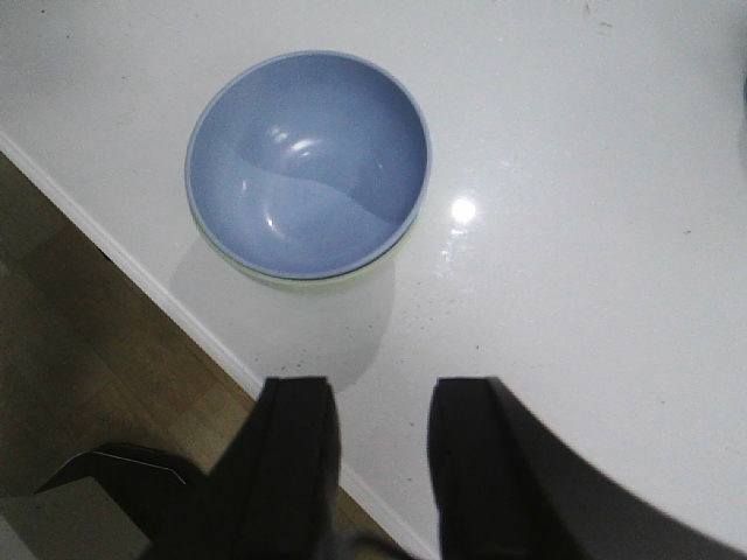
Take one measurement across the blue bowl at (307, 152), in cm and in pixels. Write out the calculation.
Physical span ≈ 13.3 cm
Edge pixels: (186, 165), (427, 165)
Span in pixels = 427 - 186 = 241 px
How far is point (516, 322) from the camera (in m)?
0.354
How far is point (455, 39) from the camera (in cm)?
46.0
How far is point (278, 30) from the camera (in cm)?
45.7
